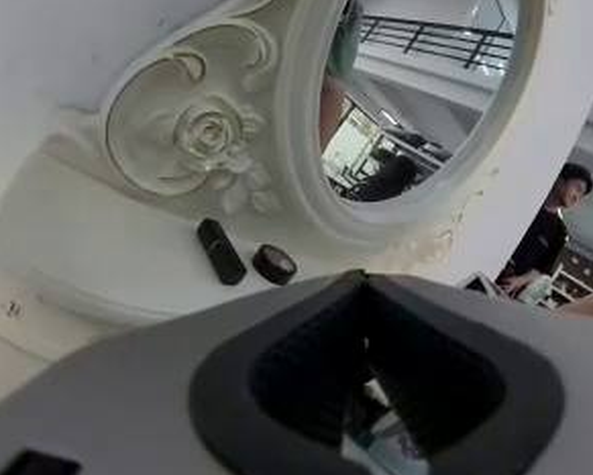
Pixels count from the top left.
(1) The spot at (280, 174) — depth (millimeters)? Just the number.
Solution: 348
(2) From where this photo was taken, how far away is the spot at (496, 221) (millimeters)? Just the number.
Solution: 751
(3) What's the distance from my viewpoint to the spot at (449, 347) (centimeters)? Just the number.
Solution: 7.1
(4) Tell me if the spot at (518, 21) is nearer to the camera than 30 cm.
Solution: no
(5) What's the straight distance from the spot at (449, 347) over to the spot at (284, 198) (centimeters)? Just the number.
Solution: 31.6
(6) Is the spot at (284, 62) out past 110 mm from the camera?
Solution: yes
